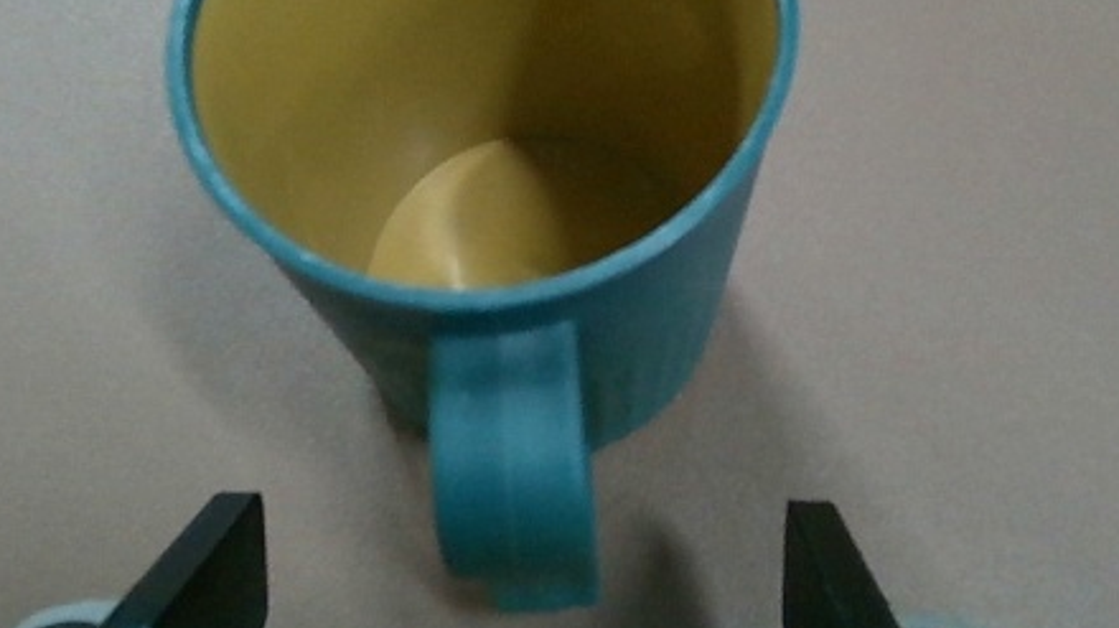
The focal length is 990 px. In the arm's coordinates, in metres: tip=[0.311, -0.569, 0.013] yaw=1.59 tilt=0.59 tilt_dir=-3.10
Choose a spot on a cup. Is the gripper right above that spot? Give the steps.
Cup: pixel (494, 77)
Spot straight below the gripper: (525, 561)
Gap right in the image ≈ -0.007 m
Gap up in the image ≈ 0.093 m
Image right, in the arm's axes = (cos(yaw), sin(yaw)) = (cos(1.59), sin(1.59)) = (-0.019, 1.000)
Image up, in the arm's axes = (-sin(yaw), cos(yaw)) = (-1.000, -0.019)
Move = gap right · image right + gap up · image up = -0.007 · (-0.019, 1.000) + 0.093 · (-1.000, -0.019) = (-0.093, -0.009) m
Goal = tip + move = (0.311, -0.569) + (-0.093, -0.009) = (0.218, -0.578) m
Length of the move = √((-0.093)² + (-0.009)²) = 0.093 m
Lined up (within 0.02 m)? 0.093 ≥ 0.02, so no
